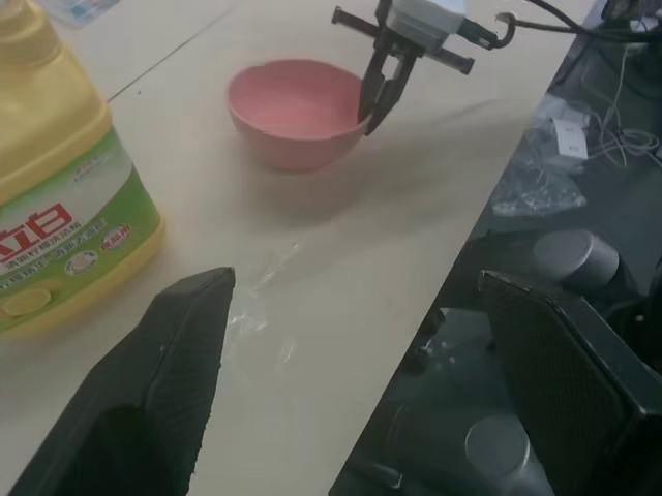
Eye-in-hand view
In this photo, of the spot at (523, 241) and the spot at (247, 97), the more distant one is the spot at (523, 241).
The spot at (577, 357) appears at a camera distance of 6.6 cm.
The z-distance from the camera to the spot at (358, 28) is 35.1 cm.
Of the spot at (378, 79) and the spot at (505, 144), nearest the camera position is the spot at (378, 79).
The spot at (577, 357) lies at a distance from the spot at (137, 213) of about 28.8 cm.
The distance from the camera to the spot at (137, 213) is 28.8 cm.
